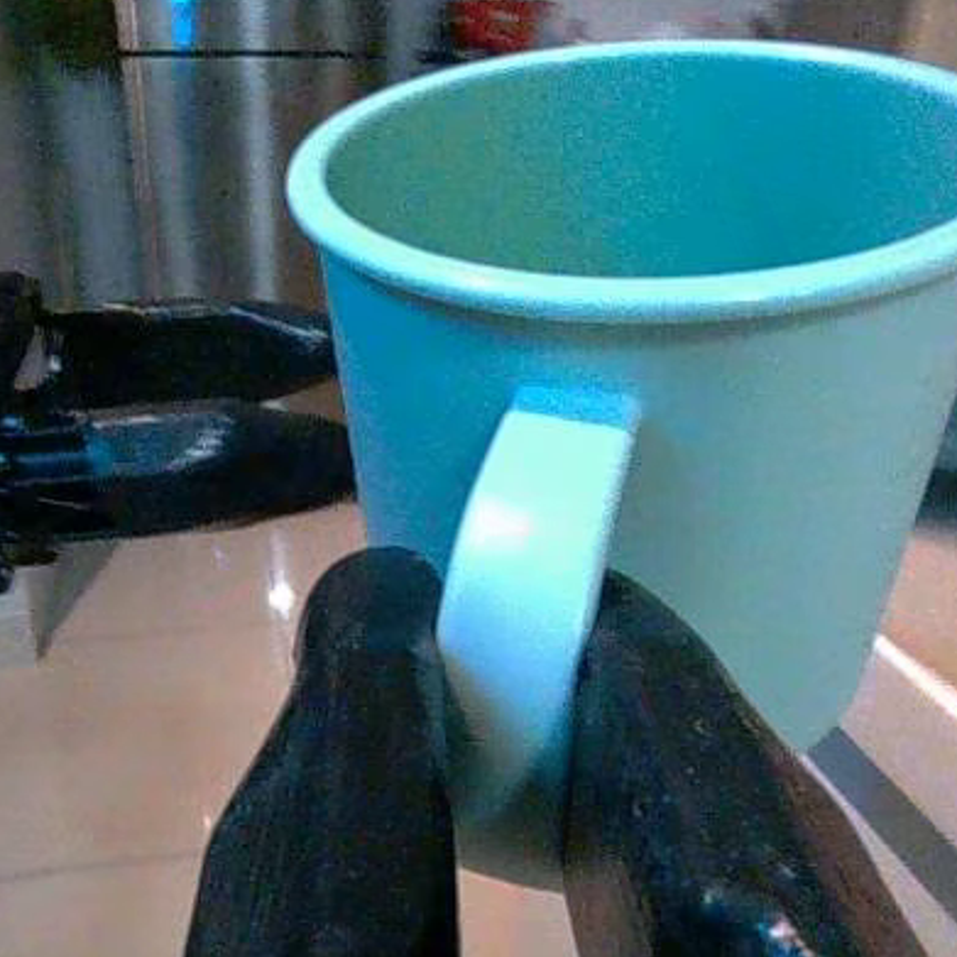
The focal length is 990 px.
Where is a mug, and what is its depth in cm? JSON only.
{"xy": [659, 287], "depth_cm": 8.2}
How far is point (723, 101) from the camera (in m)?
0.135
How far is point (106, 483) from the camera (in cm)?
19.0
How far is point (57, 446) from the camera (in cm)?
19.1
